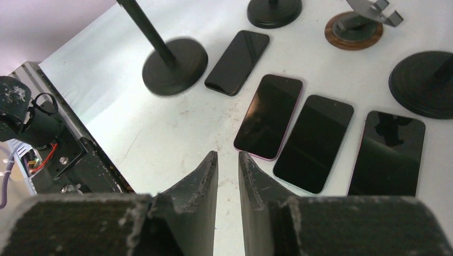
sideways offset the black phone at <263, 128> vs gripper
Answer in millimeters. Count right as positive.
55
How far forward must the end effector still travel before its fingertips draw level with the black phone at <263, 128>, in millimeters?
145
